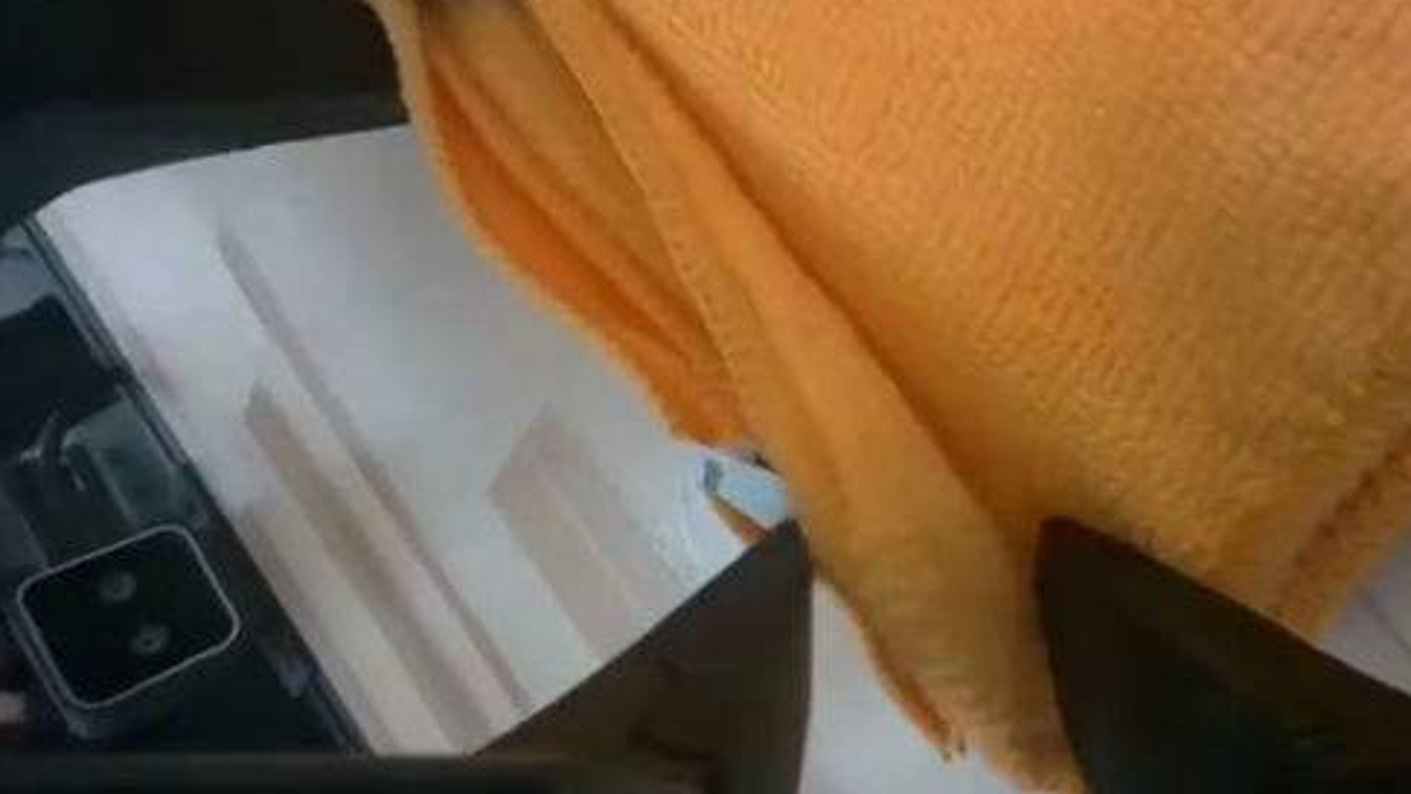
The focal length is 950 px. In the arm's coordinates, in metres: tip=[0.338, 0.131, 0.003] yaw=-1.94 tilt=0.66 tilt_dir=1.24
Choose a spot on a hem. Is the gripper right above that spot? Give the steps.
Hem: pixel (909, 603)
Going straight down, the gripper lands at: (929, 553)
Error right in the image ≈ 0.003 m
Error up in the image ≈ -0.001 m
Image right, in the arm's axes = (cos(yaw), sin(yaw)) = (cos(-1.94), sin(-1.94)) = (-0.361, -0.933)
Image up, in the arm's axes = (-sin(yaw), cos(yaw)) = (0.933, -0.361)
Move = error right × image right + error up × image up = 0.003 × (-0.361, -0.933) + (-0.001) × (0.933, -0.361) = (-0.002, -0.002) m
Goal = tip + move = (0.338, 0.131) + (-0.002, -0.002) = (0.336, 0.129) m
Distance to move = √((-0.002)² + (-0.002)²) = 0.003 m
Lined up (within 0.02 m)? 0.003 < 0.02, so yes
